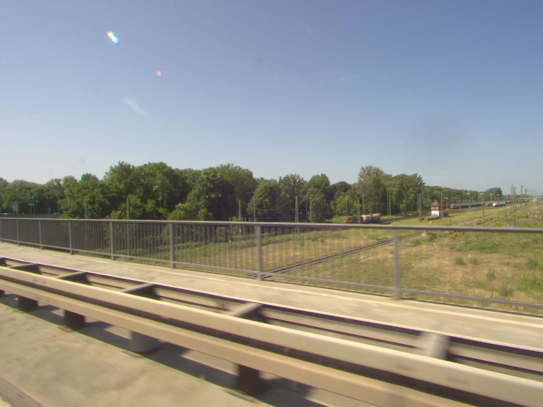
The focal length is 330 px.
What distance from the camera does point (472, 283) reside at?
1484 inches

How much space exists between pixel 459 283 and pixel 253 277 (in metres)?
25.9

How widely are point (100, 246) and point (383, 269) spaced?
145ft

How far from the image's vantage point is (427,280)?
39.9m

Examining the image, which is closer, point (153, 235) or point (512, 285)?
point (153, 235)

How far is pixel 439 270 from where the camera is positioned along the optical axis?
4556 centimetres

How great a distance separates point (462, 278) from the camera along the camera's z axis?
39559 millimetres

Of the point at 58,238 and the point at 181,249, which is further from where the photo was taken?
the point at 58,238

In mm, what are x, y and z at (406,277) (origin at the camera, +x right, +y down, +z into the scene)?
(17183, 9089, 41631)

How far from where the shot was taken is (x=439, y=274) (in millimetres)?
42543

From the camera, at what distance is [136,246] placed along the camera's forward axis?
8087mm

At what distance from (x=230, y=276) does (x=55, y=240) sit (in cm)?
3555

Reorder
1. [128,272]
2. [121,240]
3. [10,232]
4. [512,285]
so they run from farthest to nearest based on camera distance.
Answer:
[512,285] → [10,232] → [121,240] → [128,272]

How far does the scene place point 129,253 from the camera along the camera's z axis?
27.0ft

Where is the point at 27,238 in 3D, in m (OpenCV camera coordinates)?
(-8.86, 1.24, 12.60)

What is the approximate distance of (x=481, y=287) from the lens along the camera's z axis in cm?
3635

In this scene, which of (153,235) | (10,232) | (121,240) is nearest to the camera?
(153,235)

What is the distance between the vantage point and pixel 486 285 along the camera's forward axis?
3675 centimetres

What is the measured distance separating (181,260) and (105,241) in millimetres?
3099

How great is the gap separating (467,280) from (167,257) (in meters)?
41.5

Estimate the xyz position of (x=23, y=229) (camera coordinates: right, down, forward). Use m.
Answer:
(-9.11, 0.93, 12.81)

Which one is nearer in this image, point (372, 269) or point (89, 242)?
point (89, 242)

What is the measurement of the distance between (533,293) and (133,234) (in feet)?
125
